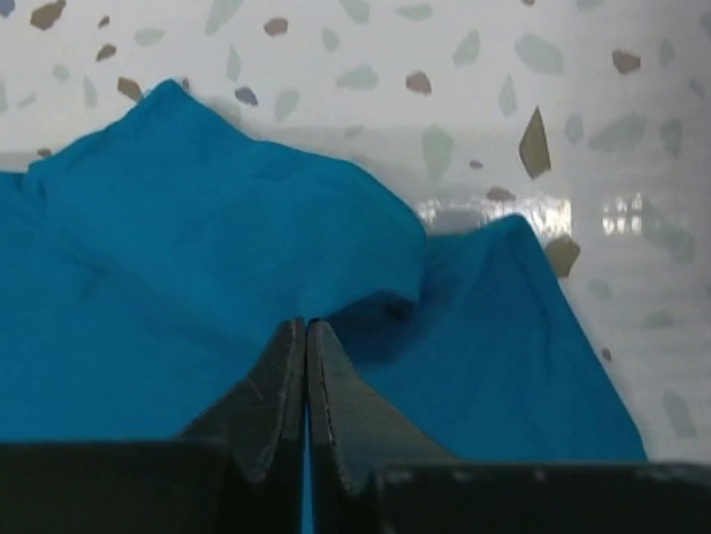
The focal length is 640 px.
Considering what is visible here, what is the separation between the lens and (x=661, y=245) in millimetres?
251

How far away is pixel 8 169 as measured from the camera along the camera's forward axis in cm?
28.9

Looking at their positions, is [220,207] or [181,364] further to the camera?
[181,364]

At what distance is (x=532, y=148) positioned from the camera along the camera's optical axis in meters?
0.256

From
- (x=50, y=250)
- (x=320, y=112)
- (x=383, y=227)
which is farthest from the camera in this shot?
(x=50, y=250)

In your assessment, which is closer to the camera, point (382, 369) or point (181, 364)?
point (382, 369)

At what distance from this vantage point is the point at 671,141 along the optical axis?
249 mm

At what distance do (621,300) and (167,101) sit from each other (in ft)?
0.673

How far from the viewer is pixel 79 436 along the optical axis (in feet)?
0.961

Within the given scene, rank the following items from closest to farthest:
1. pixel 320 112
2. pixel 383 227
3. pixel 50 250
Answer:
1. pixel 383 227
2. pixel 320 112
3. pixel 50 250

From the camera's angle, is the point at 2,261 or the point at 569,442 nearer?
the point at 569,442

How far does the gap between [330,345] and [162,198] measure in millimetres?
168

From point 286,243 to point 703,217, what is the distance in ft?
0.523

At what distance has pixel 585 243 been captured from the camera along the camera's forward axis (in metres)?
0.255

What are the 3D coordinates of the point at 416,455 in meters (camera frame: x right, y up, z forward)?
(0.003, -0.010, 0.034)

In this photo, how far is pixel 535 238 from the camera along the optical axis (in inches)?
10.00

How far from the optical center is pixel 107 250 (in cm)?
27.3

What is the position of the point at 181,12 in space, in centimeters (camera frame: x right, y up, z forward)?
(-7.7, 11.2, 27.4)

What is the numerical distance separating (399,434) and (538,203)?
19.1 cm

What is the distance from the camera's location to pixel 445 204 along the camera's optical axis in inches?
10.30

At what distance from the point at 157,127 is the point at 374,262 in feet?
0.380

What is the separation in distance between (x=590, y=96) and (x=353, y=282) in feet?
0.388

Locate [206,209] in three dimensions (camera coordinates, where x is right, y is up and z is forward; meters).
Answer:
(-0.063, 0.024, 0.263)
